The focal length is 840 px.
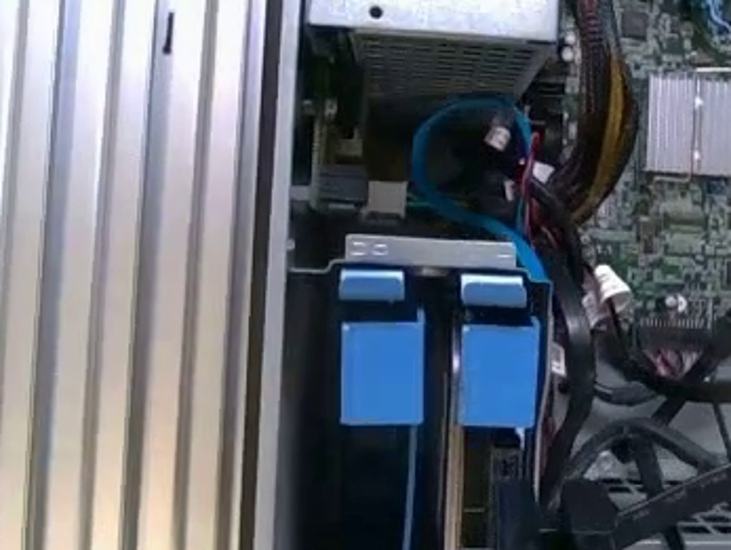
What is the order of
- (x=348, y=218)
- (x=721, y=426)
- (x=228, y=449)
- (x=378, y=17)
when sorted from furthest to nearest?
(x=228, y=449) > (x=721, y=426) > (x=348, y=218) > (x=378, y=17)

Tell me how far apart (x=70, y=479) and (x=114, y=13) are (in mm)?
199

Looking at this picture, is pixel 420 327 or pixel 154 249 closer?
pixel 420 327

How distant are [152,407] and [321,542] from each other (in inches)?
3.65

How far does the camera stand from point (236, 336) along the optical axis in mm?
371

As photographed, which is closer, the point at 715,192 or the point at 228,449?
the point at 715,192

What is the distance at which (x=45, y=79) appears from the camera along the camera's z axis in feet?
1.22

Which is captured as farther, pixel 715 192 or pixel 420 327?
pixel 715 192

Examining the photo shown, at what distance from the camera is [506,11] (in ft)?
0.66

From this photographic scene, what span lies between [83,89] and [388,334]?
223 millimetres

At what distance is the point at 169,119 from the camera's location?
1.218ft

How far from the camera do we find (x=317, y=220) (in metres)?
0.25

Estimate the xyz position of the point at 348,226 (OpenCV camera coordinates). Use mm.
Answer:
(-4, -15, 263)

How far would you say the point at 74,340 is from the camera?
1.217 feet

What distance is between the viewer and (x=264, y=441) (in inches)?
8.00

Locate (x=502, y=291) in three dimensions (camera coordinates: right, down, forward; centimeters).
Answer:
(3.5, 0.4, 20.8)

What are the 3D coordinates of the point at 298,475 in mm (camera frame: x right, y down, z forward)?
(-21, 65, 280)

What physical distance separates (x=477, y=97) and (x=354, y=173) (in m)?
0.06

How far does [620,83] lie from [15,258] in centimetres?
25.8

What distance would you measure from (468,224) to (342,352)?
7.6 cm

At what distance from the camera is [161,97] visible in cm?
37.1

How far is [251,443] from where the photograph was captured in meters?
0.20

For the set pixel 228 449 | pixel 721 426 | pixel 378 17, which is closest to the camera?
pixel 378 17
